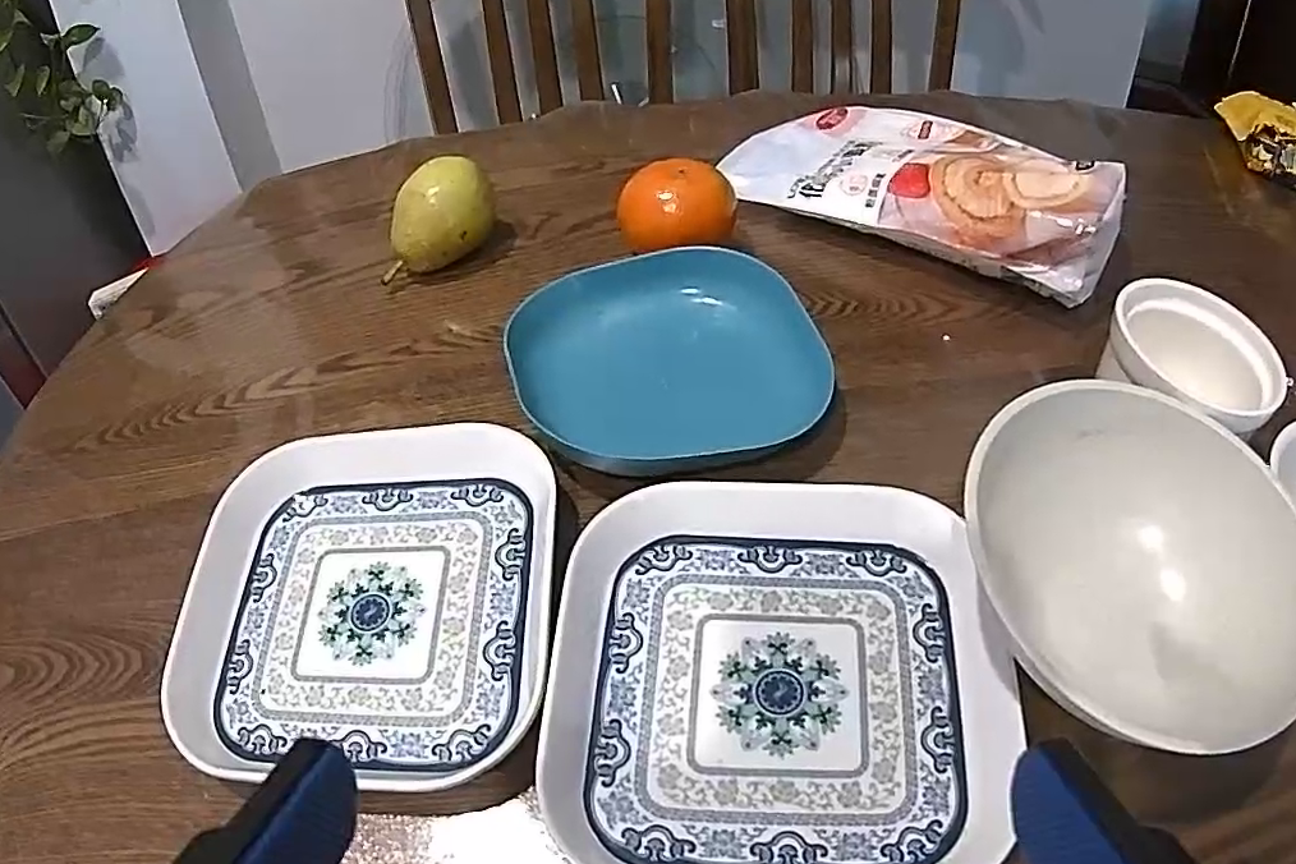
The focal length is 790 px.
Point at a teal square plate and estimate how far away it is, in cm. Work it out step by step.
Location: (672, 359)
Endpoints: (517, 398), (817, 329)
Size in the image = sqrt((817 - 517)**2 + (398 - 329)**2) = 308 px
True size ~ 13.1 cm
Distance = focal length * true size / size in the image = 790 * 13.1 / 308 = 33.6 cm
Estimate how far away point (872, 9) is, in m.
1.017
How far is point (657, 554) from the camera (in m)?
0.284
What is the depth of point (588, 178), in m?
0.459
